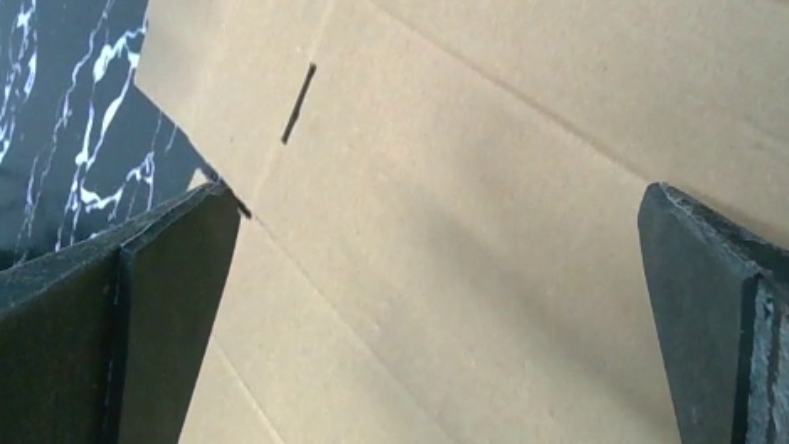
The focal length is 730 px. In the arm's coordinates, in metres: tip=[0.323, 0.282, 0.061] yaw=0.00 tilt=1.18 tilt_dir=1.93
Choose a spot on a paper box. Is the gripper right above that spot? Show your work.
Paper box: pixel (564, 89)
Spot straight below the gripper: (552, 206)
Gap right in the image ≈ 0.005 m
Gap up in the image ≈ 0.029 m
Image right, in the arm's axes = (cos(yaw), sin(yaw)) = (cos(0.00), sin(0.00)) = (1.000, 0.000)
Image up, in the arm's axes = (-sin(yaw), cos(yaw)) = (0.000, 1.000)
Move = gap right × image right + gap up × image up = 0.005 × (1.000, 0.000) + 0.029 × (0.000, 1.000) = (0.005, 0.029) m
Target = tip + move = (0.323, 0.282) + (0.005, 0.029) = (0.328, 0.311) m
Distance to move = √(0.005² + 0.029²) = 0.029 m
Lined up (within 0.02 m)? 0.029 ≥ 0.02, so no
